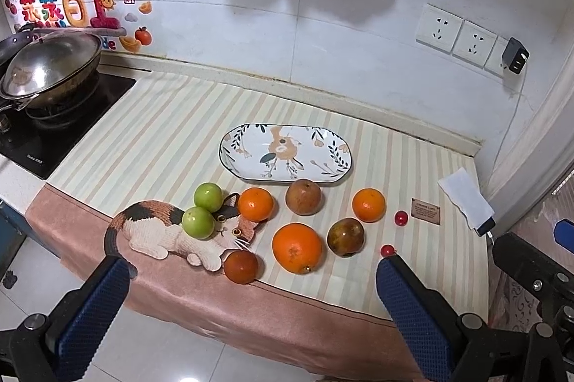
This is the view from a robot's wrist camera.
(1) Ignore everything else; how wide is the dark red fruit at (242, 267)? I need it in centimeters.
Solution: Just about 5.5 cm.
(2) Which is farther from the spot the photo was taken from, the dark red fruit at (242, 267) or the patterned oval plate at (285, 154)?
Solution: The patterned oval plate, it's more distant.
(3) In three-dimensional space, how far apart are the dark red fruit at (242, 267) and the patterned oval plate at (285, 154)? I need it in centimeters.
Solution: Just about 28.4 cm.
